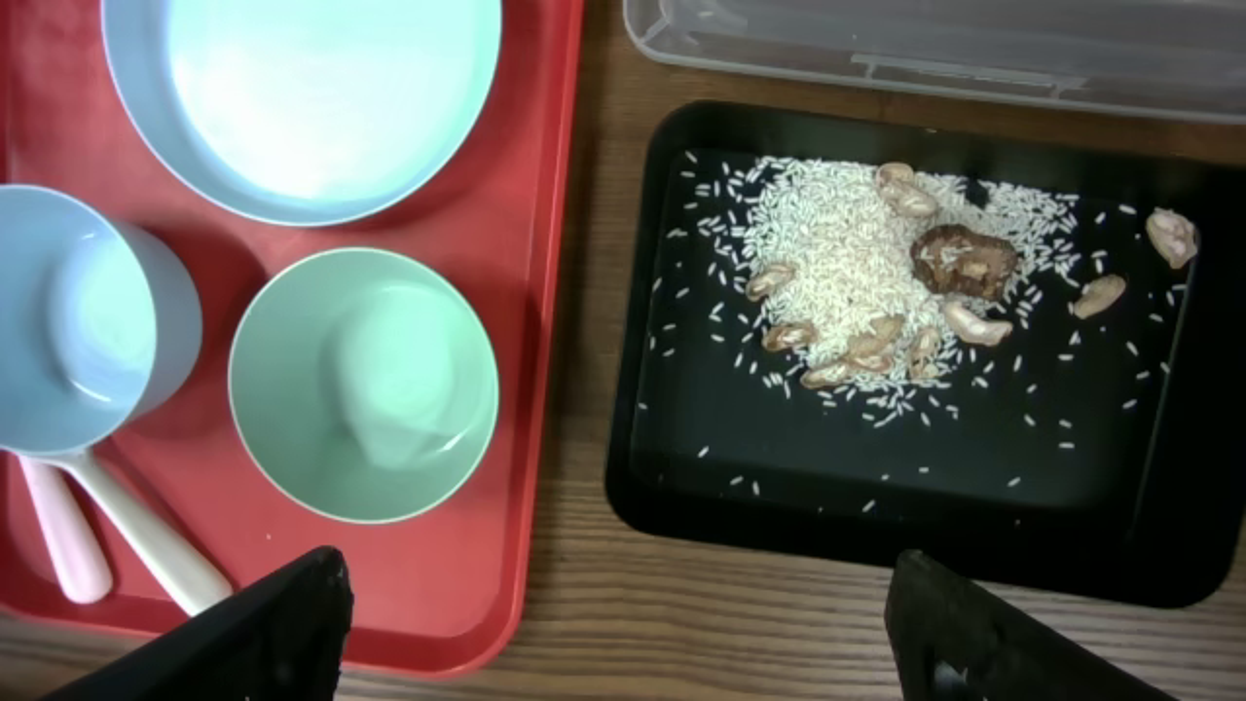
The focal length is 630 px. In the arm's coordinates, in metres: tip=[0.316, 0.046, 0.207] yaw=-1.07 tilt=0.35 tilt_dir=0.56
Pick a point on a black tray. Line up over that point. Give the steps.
Black tray: pixel (662, 468)
Spot straight below the gripper: (627, 391)
Error right in the image ≈ 0.017 m
Error up in the image ≈ -0.039 m
Image right, in the arm's axes = (cos(yaw), sin(yaw)) = (cos(-1.07), sin(-1.07)) = (0.480, -0.877)
Image up, in the arm's axes = (-sin(yaw), cos(yaw)) = (0.877, 0.480)
Move = error right · image right + error up · image up = 0.017 · (0.480, -0.877) + (-0.039) · (0.877, 0.480) = (-0.026, -0.034) m
New position = tip + move = (0.316, 0.046) + (-0.026, -0.034) = (0.290, 0.012) m
Length of the move = √((-0.026)² + (-0.034)²) = 0.043 m
Lined up already (within 0.02 m)? 0.043 ≥ 0.02, so no
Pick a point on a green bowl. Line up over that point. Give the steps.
Green bowl: pixel (365, 382)
Spot straight below the gripper: (627, 391)
Error right in the image ≈ -0.132 m
Error up in the image ≈ 0.000 m
Image right, in the arm's axes = (cos(yaw), sin(yaw)) = (cos(-1.07), sin(-1.07)) = (0.480, -0.877)
Image up, in the arm's axes = (-sin(yaw), cos(yaw)) = (0.877, 0.480)
Move = error right · image right + error up · image up = -0.132 · (0.480, -0.877) + 0.000 · (0.877, 0.480) = (-0.063, 0.116) m
New position = tip + move = (0.316, 0.046) + (-0.063, 0.116) = (0.253, 0.162) m
Length of the move = √((-0.063)² + 0.116²) = 0.132 m
Lined up already (within 0.02 m)? 0.132 ≥ 0.02, so no
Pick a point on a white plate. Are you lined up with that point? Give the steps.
White plate: pixel (302, 98)
Spot straight below the gripper: (627, 391)
Error right in the image ≈ -0.159 m
Error up in the image ≈ 0.139 m
Image right, in the arm's axes = (cos(yaw), sin(yaw)) = (cos(-1.07), sin(-1.07)) = (0.480, -0.877)
Image up, in the arm's axes = (-sin(yaw), cos(yaw)) = (0.877, 0.480)
Move = error right · image right + error up · image up = -0.159 · (0.480, -0.877) + 0.139 · (0.877, 0.480) = (0.046, 0.206) m
New position = tip + move = (0.316, 0.046) + (0.046, 0.206) = (0.362, 0.252) m
Length of the move = √(0.046² + 0.206²) = 0.211 m
Lined up (within 0.02 m)? 0.211 ≥ 0.02, so no
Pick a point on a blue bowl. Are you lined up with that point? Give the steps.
Blue bowl: pixel (80, 320)
Spot straight below the gripper: (627, 391)
Error right in the image ≈ -0.280 m
Error up in the image ≈ 0.030 m
Image right, in the arm's axes = (cos(yaw), sin(yaw)) = (cos(-1.07), sin(-1.07)) = (0.480, -0.877)
Image up, in the arm's axes = (-sin(yaw), cos(yaw)) = (0.877, 0.480)
Move = error right · image right + error up · image up = -0.280 · (0.480, -0.877) + 0.030 · (0.877, 0.480) = (-0.108, 0.260) m
New position = tip + move = (0.316, 0.046) + (-0.108, 0.260) = (0.208, 0.306) m
Length of the move = √((-0.108)² + 0.260²) = 0.282 m
Lined up (within 0.02 m)? 0.282 ≥ 0.02, so no
